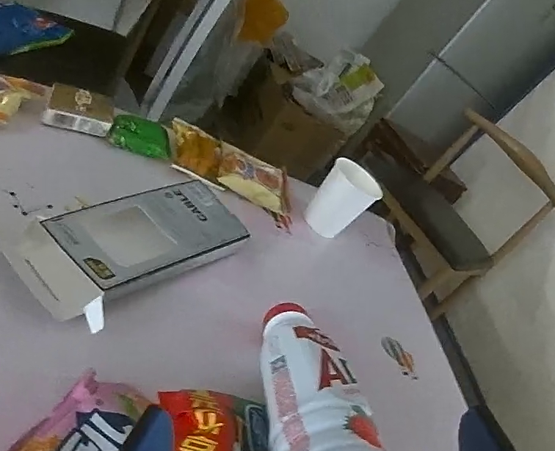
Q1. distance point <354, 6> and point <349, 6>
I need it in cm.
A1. About 2.8 centimetres.

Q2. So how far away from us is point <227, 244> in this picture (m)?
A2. About 0.405 metres.

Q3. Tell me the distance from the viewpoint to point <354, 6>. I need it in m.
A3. About 2.146 metres.

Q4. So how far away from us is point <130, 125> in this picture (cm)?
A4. About 47.3 centimetres.

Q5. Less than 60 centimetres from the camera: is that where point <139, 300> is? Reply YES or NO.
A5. YES.

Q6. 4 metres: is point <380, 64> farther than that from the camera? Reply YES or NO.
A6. NO.

